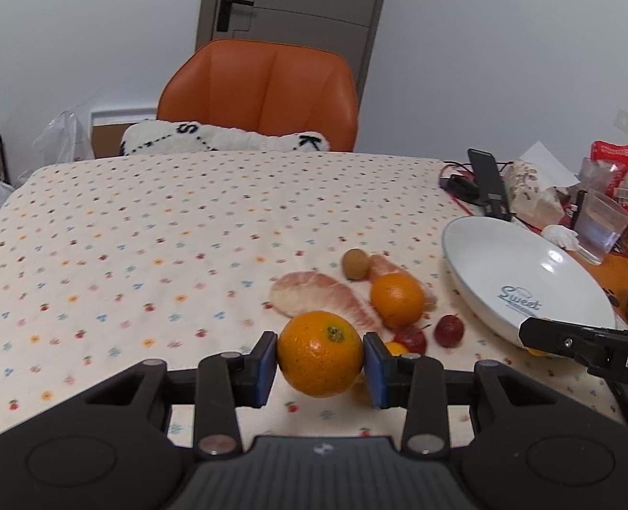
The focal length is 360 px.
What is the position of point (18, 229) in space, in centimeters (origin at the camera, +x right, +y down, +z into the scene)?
(-30.9, -2.6, 27.6)

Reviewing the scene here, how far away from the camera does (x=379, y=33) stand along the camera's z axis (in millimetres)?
1549

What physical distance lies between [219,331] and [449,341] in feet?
0.55

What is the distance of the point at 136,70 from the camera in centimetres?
131.2

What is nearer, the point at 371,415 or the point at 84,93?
the point at 371,415

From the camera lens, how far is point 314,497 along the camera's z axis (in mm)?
47

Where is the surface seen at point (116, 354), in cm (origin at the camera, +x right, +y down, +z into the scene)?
(-12.9, 6.5, 20.0)

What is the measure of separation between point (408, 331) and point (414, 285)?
36 mm

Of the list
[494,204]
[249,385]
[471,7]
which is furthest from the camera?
[471,7]

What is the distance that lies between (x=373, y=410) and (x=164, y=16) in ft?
5.53

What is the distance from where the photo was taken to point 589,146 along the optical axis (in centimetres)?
72.0

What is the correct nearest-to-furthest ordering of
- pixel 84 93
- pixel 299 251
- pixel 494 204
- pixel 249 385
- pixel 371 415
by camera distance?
pixel 249 385
pixel 371 415
pixel 299 251
pixel 494 204
pixel 84 93

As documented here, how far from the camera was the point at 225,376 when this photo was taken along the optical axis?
0.09m

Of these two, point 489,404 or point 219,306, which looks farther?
point 219,306

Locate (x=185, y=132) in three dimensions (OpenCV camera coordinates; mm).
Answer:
(-281, -267, 707)

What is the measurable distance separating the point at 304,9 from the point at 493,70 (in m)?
0.95

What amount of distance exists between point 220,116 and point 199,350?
0.72 metres

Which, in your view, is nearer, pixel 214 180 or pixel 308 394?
pixel 308 394

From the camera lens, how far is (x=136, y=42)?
1.23 m

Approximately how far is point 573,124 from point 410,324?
36.56 inches

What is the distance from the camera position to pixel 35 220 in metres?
0.29

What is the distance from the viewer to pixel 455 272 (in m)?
0.27

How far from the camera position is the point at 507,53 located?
35.98 inches
